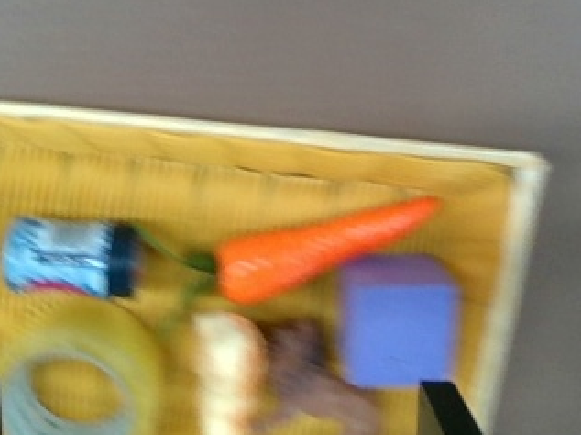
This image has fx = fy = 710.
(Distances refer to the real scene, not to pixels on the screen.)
Now find how far the spot at pixel 363,331 is from the spot at pixel 173,92. Roughly is fine.
189 mm
Does the spot at pixel 508,177 lie beyond 300 mm of the camera?
Yes
How far apart are the spot at pixel 308,162 and the spot at pixel 15,211 in real space, point to point? Roughly is fine.
197 mm
Give an estimate of the distance between the spot at pixel 550,35 and the spot at pixel 41,270. Roughly is fine.
348 mm
Distance of the spot at pixel 550,35 from the lens? Roughly is fine.
447 mm
